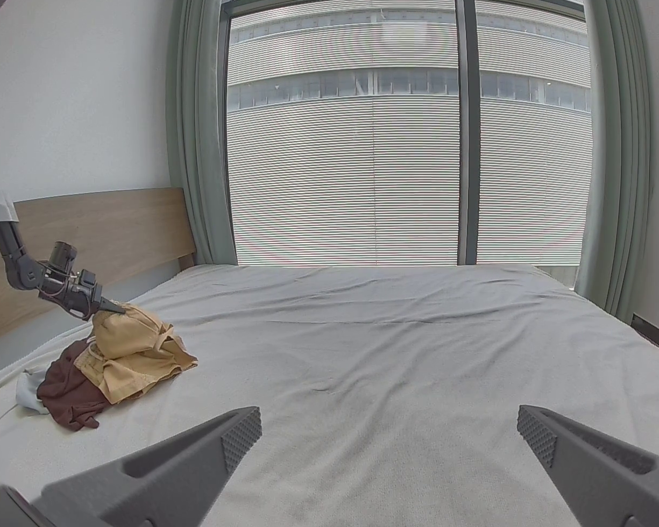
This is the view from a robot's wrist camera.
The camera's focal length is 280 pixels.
1. Check: point (432, 73) nearer than 2.6 meters to camera?
Yes
2. Is point (467, 196) further away from the camera than point (299, 218)?
No
3. Determine whether point (256, 197) is located at a distance greater than 4 meters from the camera.
No
4. Estimate the camera's range to point (387, 152).
Around 1.46 meters
5. I'd like the distance from the camera to point (330, 71).
Around 1.42 meters
6. Say the depth of point (269, 222).
Around 1.68 meters
